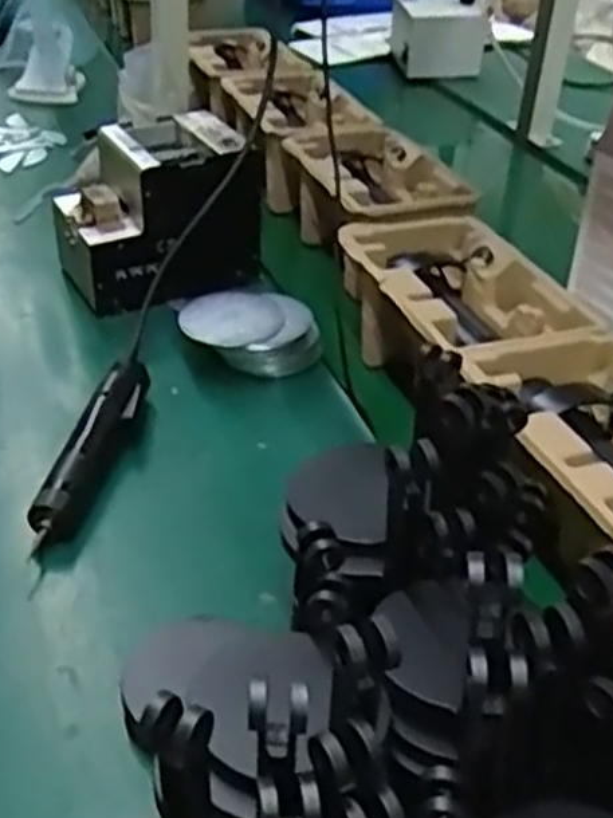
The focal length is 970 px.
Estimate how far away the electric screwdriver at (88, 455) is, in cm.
78.2
